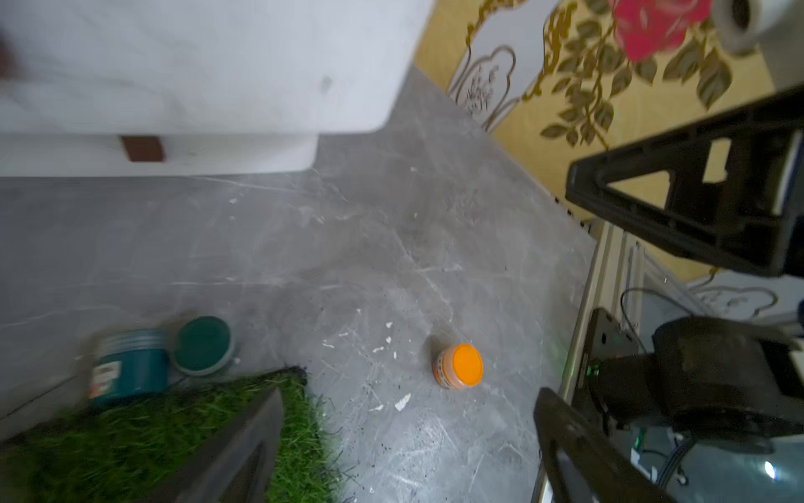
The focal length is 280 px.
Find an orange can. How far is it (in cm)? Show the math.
Pixel: (459, 362)
Endpoints: (433, 372), (482, 362)
Size in the image = √((482 − 433)² + (372 − 362)²) = 50 px
Actual size ≈ 4.4 cm
Depth = focal length × actual size ÷ size in the image = 280 × 4.4 ÷ 50 = 24.6 cm
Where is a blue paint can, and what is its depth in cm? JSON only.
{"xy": [130, 372], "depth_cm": 15.9}
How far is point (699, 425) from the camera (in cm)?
21.6
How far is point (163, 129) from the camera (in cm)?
10.3
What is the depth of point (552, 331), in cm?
34.0
